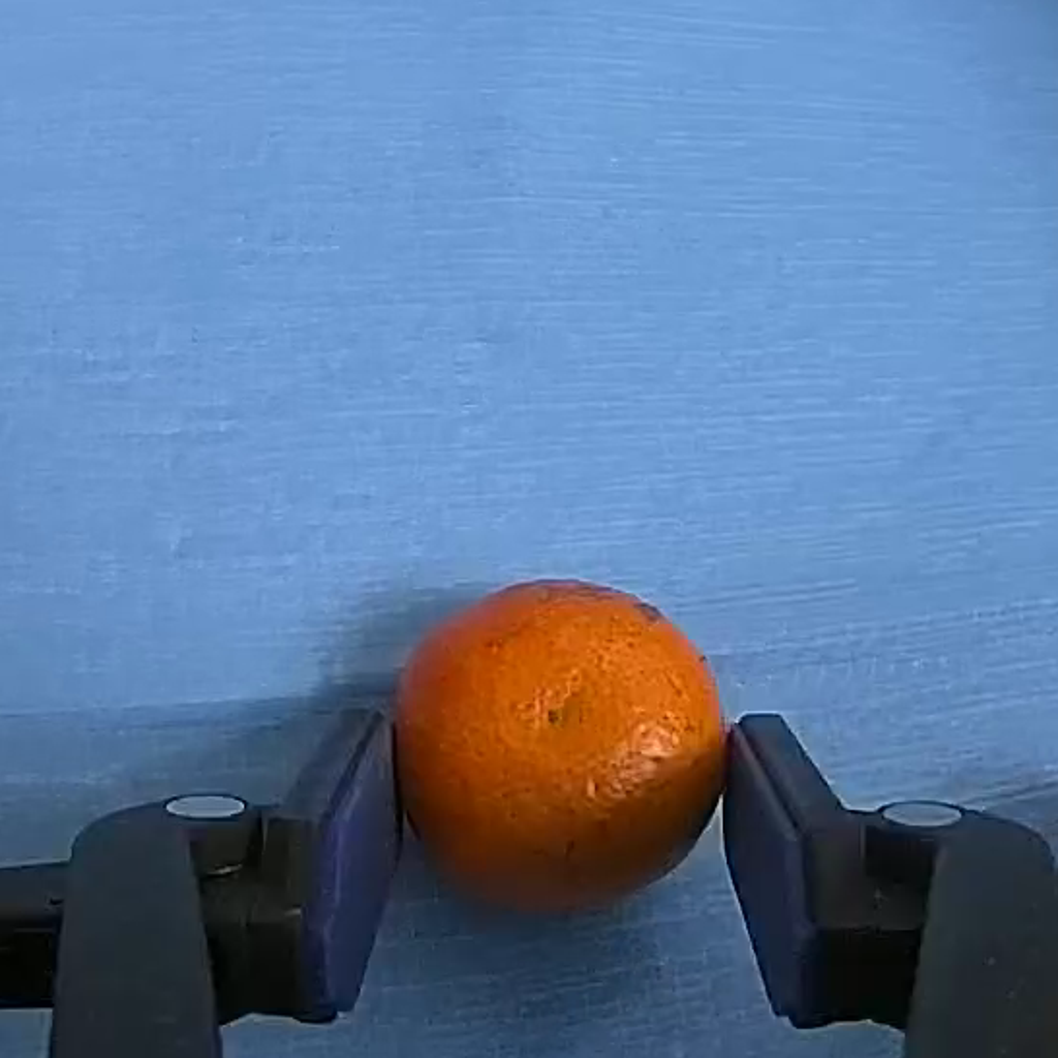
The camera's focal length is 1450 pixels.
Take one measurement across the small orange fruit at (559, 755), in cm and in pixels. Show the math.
Real size: about 3.5 cm
Opposite edges: (559, 582), (559, 909)
Size in pixels = 909 - 582 = 327 px
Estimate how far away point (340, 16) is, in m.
0.239
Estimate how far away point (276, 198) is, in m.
0.219
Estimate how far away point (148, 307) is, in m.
0.205
